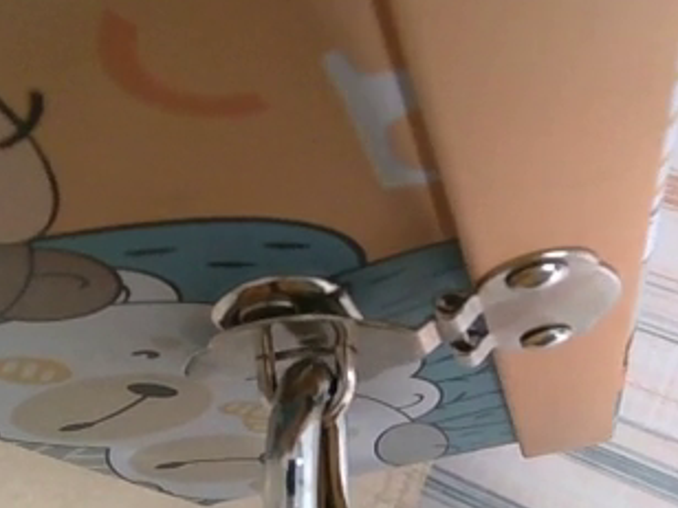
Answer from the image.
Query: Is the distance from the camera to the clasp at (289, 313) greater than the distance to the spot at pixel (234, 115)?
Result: Yes.
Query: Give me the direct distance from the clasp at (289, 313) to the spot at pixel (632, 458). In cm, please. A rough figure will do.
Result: 66 cm.
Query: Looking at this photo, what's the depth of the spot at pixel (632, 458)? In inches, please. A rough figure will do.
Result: 26 in.
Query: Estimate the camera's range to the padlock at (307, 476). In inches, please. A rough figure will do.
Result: 3 in.
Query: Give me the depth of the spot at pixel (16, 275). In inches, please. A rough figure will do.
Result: 3 in.
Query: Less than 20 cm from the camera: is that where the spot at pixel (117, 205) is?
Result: Yes.
